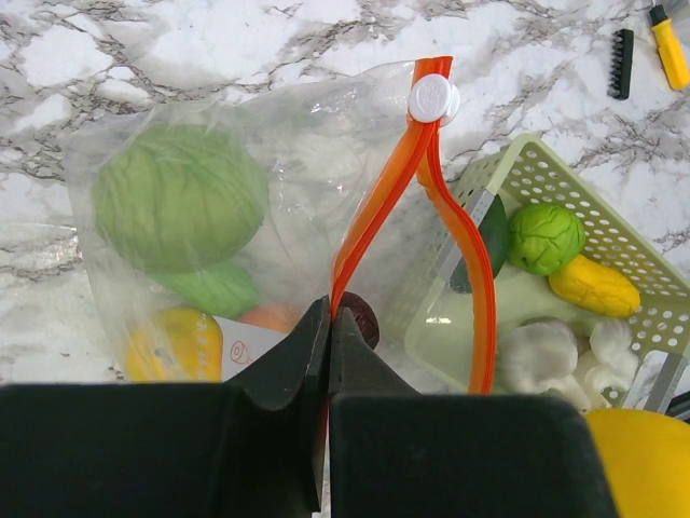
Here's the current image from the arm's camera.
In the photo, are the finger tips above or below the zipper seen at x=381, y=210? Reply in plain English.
In the photo, the finger tips are below the zipper seen at x=381, y=210.
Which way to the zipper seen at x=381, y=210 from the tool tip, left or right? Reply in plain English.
Looks like right.
